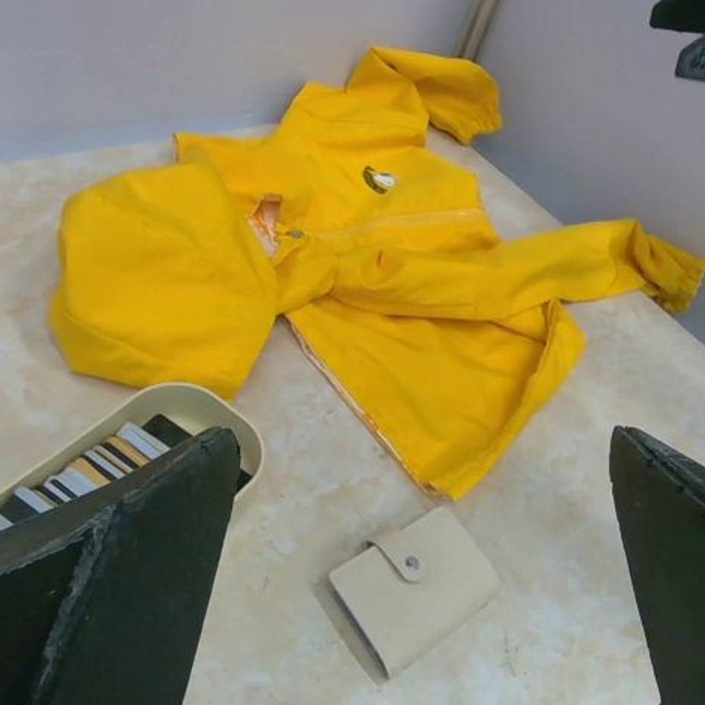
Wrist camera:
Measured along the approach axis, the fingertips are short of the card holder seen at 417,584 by 8.4 centimetres.
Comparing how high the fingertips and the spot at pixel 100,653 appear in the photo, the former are higher.
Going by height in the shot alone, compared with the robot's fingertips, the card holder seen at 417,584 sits lower.
